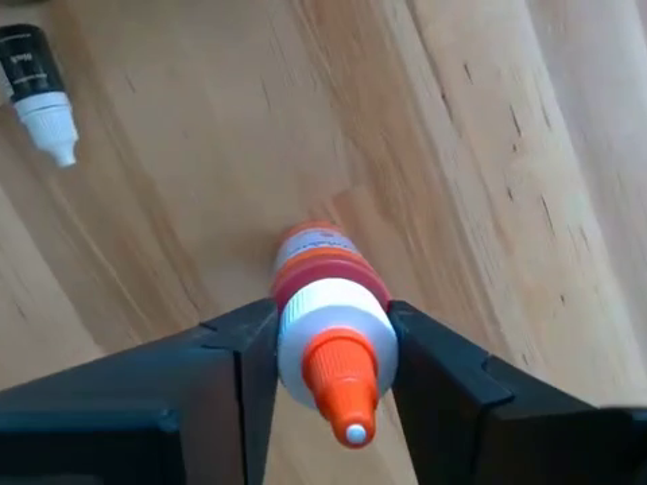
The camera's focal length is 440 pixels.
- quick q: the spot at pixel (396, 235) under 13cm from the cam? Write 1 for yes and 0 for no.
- 0
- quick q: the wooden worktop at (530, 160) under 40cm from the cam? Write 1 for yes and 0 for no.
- 1
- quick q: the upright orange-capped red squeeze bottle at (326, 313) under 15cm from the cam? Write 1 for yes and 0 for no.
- 1
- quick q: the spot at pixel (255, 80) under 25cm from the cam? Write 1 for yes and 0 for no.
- 1
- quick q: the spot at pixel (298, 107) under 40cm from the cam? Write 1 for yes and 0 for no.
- 1
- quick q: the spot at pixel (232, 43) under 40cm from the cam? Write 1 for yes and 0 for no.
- 1
